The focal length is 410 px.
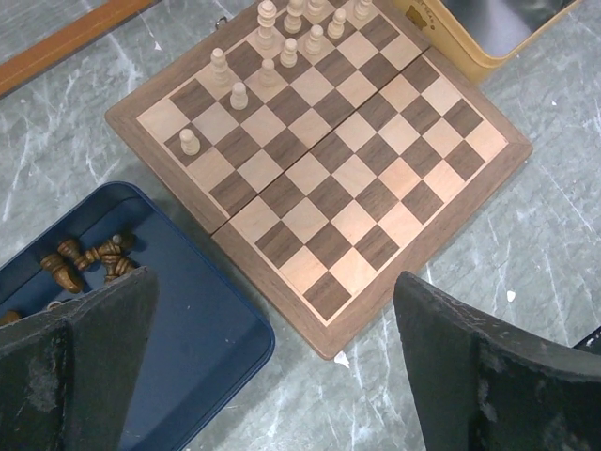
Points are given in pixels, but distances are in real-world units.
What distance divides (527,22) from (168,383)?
1.533 feet

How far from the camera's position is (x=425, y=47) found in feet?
1.325

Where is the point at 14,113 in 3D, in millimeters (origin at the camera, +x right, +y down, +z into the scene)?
(-261, -103, 361)

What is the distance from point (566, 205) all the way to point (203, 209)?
0.365 meters

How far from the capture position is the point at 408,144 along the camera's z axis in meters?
0.381

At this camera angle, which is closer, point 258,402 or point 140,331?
point 140,331

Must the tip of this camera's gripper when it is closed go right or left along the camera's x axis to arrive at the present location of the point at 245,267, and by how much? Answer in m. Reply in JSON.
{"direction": "left", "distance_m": 0.036}

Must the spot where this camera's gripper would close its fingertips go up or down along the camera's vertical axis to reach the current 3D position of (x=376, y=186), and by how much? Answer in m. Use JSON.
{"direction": "up", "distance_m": 0.054}

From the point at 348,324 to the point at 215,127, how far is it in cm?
20.7

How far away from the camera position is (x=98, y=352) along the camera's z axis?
10.2 centimetres

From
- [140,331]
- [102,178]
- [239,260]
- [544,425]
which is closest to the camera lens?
[544,425]

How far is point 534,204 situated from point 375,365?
232 mm

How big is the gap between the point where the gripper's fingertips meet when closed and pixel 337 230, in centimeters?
21.2

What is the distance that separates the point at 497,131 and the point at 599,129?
14.3 centimetres

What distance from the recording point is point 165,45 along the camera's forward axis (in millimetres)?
394

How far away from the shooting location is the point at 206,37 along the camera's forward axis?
15.81 inches

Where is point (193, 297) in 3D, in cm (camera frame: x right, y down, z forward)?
(-9.3, 6.2, 35.0)

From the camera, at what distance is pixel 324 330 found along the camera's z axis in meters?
0.338

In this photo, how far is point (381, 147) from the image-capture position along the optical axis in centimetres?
37.7

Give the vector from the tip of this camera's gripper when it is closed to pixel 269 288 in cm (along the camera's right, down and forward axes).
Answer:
(-1.6, 3.4, 18.9)

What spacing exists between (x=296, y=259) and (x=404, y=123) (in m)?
0.166

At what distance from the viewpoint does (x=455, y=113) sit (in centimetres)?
39.5

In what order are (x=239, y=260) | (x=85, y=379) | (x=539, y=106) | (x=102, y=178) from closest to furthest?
(x=85, y=379) < (x=239, y=260) < (x=102, y=178) < (x=539, y=106)

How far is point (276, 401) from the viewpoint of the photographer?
0.346 m

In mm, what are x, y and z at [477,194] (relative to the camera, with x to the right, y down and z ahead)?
(165, -28, 382)

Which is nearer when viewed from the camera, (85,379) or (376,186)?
(85,379)

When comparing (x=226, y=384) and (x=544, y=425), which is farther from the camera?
(x=226, y=384)
